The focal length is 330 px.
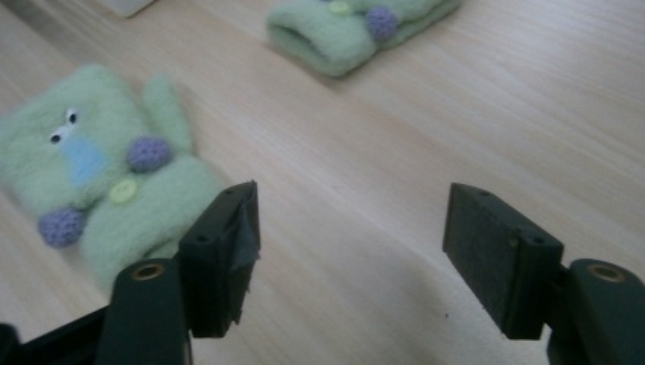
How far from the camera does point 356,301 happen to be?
0.12m

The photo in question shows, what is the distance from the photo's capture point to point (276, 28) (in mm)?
183

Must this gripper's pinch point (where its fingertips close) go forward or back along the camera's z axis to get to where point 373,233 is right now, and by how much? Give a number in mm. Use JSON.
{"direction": "forward", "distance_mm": 23}

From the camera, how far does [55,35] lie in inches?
8.47

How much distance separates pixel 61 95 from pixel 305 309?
146 mm

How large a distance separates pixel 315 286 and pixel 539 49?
0.551 feet

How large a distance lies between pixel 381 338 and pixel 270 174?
0.271 ft

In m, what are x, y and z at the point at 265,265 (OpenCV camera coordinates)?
(-0.023, 0.034, 0.134)

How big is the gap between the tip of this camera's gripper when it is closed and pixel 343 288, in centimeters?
3.7

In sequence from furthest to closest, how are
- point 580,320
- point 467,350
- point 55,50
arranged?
point 55,50
point 467,350
point 580,320

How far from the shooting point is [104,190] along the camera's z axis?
13.2 centimetres

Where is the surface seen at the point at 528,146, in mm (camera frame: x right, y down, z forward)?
(93, -16, 148)

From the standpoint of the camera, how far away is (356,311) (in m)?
0.12

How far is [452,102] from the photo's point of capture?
0.535ft

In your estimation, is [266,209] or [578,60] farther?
[578,60]

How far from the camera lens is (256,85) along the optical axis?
0.18 meters

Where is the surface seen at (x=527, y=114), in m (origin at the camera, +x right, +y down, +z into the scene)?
(0.097, -0.032, 0.156)

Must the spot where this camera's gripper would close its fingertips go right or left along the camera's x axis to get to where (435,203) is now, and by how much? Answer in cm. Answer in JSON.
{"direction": "right", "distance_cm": 3.9}

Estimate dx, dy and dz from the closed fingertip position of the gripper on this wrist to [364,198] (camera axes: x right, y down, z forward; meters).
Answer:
(0.010, 0.000, 0.031)

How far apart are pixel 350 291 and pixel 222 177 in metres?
0.08

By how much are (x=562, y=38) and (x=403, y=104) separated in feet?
0.32

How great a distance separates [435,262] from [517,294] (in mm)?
60

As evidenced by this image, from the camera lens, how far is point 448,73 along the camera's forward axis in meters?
0.17

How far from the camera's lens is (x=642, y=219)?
0.13 metres

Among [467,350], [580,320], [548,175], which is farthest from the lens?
[548,175]

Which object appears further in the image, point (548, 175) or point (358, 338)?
point (548, 175)

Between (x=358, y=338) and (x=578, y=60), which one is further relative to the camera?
(x=578, y=60)
